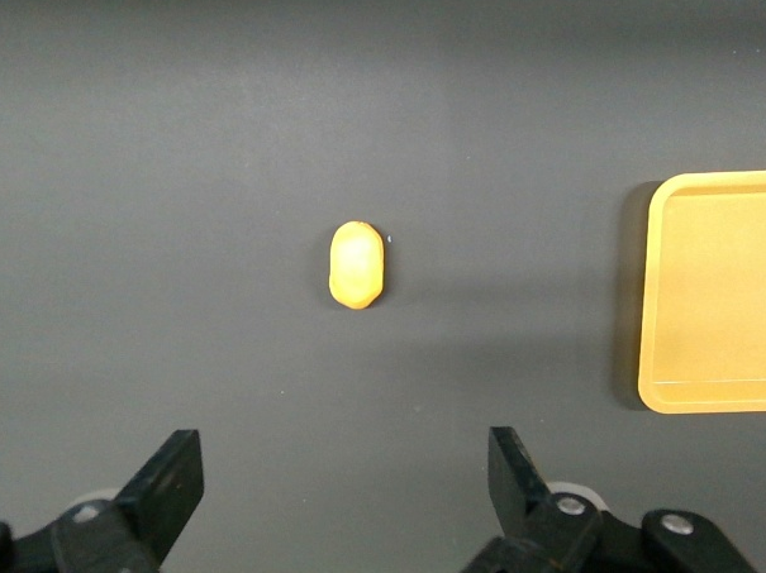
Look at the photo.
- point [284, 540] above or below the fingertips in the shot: below
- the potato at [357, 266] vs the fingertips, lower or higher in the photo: higher
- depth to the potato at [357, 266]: 49.2 cm
